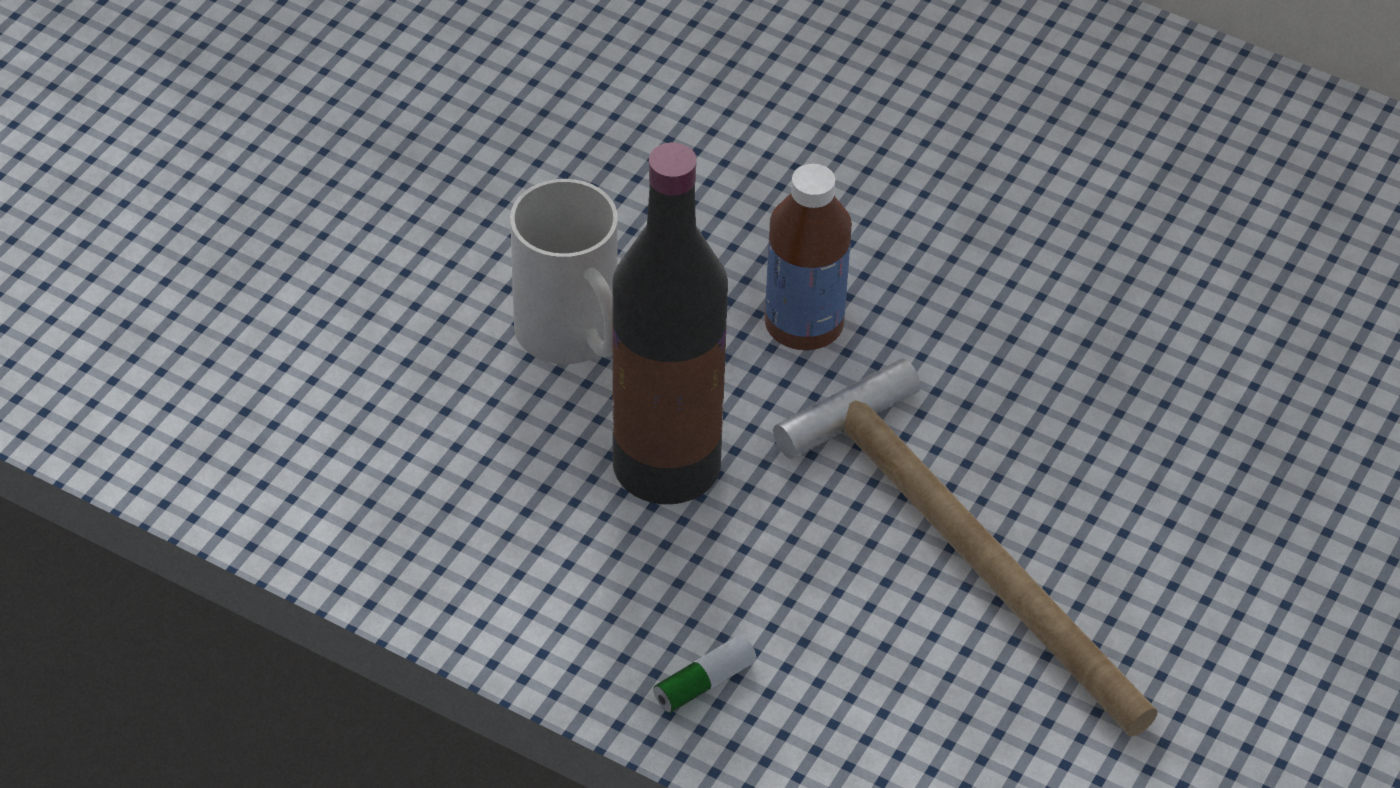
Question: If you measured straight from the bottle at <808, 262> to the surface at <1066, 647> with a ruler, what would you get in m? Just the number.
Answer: 0.33

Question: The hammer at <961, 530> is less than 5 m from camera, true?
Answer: Yes

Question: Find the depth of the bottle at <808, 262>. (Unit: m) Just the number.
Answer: 2.30

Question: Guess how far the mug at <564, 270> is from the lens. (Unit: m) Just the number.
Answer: 2.28

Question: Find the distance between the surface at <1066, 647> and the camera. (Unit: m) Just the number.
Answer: 2.18

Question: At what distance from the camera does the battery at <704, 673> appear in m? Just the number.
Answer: 2.16

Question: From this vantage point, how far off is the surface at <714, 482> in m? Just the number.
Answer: 2.29

